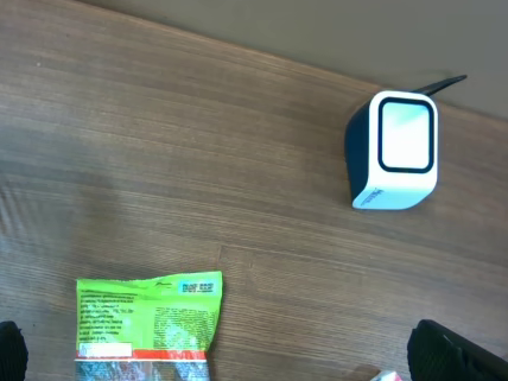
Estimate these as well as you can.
**Should the white barcode scanner go down or up in the frame in order to reach the green snack bag near column 148, row 318?
Options: down | up**
down

**Given the white barcode scanner, is the green snack bag near column 148, row 318 left or right of it in the image?
Options: left | right**
left

**After a forward step of 9cm, would the gripper's fingertips sit short of the green snack bag near column 148, row 318?
Options: No | Yes**
Yes

**Moving forward 19cm, would the gripper's fingertips stop short of the white barcode scanner?
Options: No | Yes**
Yes

